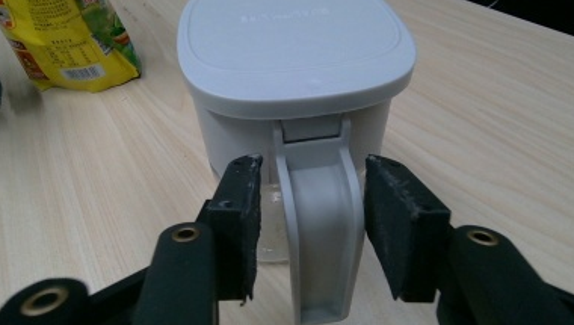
Q1. How much distance lies between the surface at (136, 154) and the surface at (446, 289), point to point? Report lengths in millimetres.
A1. 213

Q2. Give the range difference of the surface at (547, 109) relative to the surface at (162, 186). Report lengths in millimetres.
A2. 45

Q3. what's the gap in depth from the surface at (290, 132) to the surface at (46, 97)
Report lengths in millimetres.
A3. 184

Q4. Which is closest to the camera between the surface at (446, 289) and the surface at (491, 164)?
A4. surface at (446, 289)

